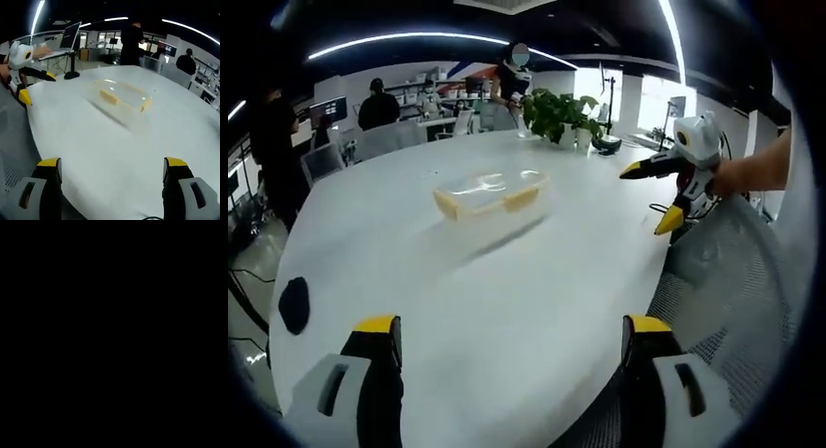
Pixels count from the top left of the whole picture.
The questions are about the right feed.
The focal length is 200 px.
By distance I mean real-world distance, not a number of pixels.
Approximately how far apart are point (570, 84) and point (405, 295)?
634.6cm

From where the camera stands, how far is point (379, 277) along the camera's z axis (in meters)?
0.210

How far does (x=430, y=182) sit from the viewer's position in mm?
472

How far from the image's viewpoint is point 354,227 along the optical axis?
0.968 ft

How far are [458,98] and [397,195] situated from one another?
4.955m

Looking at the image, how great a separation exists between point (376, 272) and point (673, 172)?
1.657ft

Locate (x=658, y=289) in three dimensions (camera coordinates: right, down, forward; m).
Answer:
(0.204, 0.094, 0.237)

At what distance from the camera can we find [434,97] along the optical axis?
12.218ft

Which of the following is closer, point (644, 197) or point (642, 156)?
point (644, 197)

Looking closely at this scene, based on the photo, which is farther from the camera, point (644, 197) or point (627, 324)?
point (644, 197)

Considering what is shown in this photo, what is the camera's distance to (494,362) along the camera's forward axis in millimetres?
146

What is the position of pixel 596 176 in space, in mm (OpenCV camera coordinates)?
(221, -148, 556)

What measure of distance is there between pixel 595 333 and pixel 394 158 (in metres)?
0.938

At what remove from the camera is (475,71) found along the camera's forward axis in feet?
13.315

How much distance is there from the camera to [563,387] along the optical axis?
0.414 ft

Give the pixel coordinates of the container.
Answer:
(491,193)

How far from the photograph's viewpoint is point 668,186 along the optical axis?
58.9 centimetres

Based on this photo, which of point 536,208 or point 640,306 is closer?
point 640,306
